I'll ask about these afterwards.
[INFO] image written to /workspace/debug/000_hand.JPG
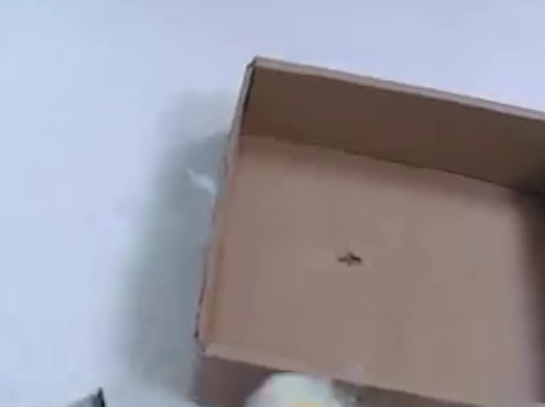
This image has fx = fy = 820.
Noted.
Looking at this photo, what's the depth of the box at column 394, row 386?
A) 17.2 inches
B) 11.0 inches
B
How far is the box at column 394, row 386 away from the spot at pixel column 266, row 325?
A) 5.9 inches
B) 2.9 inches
B
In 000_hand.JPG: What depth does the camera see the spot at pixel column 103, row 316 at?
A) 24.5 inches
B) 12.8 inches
B
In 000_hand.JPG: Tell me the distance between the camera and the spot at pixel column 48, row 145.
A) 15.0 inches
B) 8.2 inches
A
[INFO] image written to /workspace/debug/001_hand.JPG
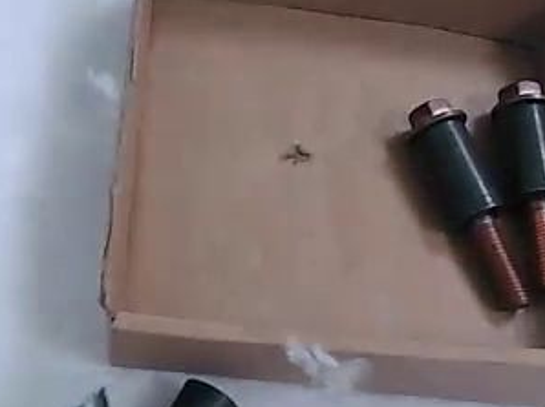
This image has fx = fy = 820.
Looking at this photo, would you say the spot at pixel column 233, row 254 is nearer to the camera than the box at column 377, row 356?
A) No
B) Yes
A
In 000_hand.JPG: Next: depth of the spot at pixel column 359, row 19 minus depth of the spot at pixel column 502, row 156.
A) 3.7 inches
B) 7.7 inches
A
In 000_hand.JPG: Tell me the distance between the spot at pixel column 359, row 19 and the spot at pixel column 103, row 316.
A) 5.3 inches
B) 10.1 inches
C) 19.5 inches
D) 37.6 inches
B
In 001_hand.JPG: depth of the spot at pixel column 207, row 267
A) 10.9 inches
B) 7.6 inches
A
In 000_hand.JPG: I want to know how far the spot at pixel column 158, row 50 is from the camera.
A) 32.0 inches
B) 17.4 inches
B
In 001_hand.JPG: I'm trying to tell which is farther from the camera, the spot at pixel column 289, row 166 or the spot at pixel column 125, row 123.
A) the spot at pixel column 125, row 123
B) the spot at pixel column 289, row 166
B
